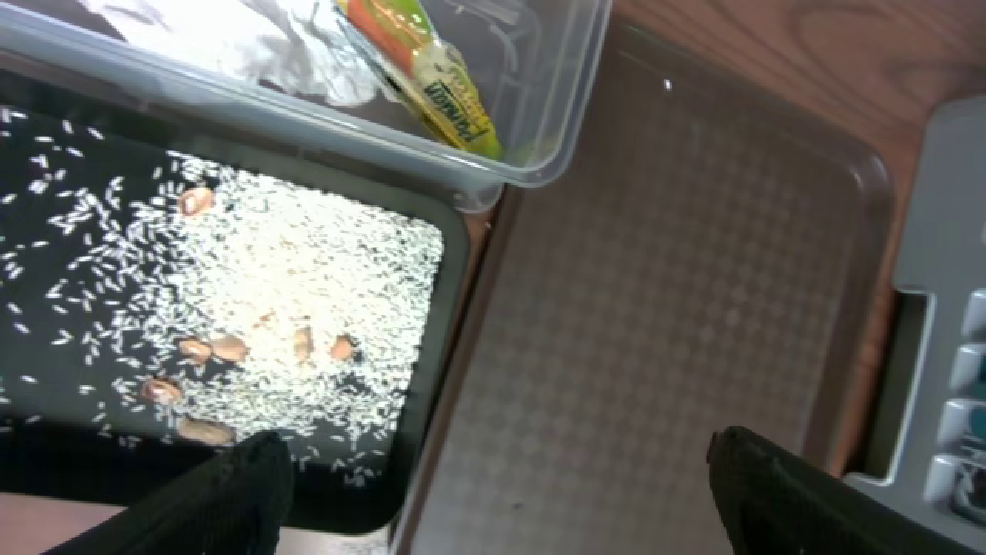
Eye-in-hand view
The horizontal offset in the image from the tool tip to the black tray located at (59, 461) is 0.23 metres left.
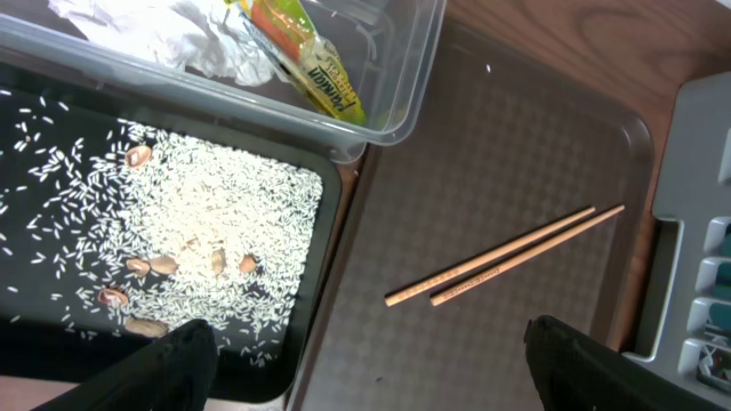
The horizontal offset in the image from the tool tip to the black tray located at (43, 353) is 0.23 metres left.
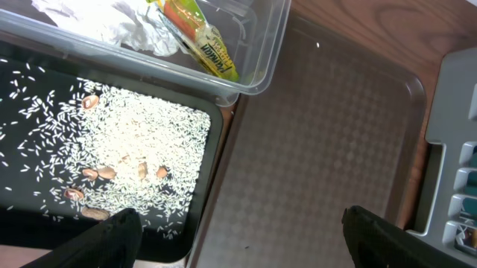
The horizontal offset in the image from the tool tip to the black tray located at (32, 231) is 0.22 metres left.
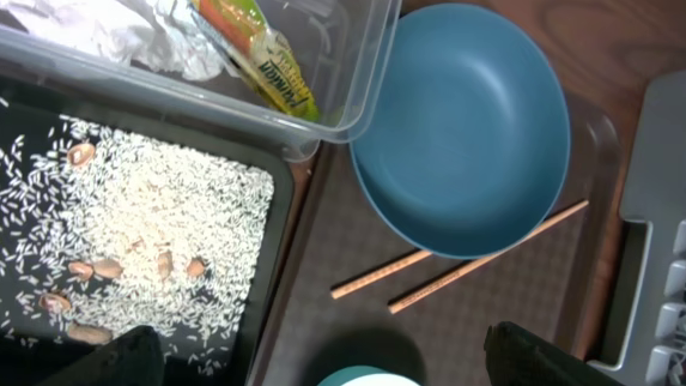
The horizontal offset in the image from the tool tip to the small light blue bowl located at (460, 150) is 0.13 metres right.
